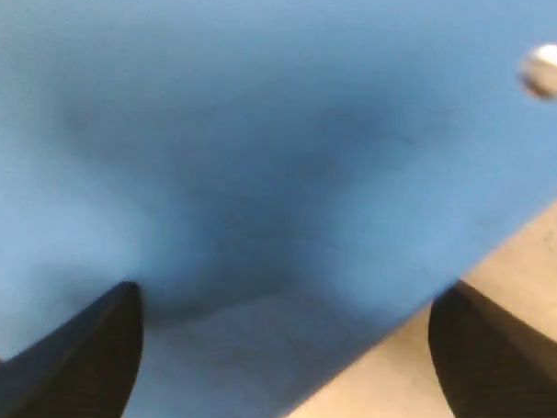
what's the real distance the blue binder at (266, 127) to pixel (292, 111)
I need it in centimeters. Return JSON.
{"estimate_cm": 0.7}
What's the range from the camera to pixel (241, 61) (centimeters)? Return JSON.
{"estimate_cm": 9.9}
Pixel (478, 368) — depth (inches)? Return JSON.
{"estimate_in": 3.7}
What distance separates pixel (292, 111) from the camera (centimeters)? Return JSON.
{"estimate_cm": 10.1}
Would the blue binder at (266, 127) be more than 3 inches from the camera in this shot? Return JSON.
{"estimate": true}
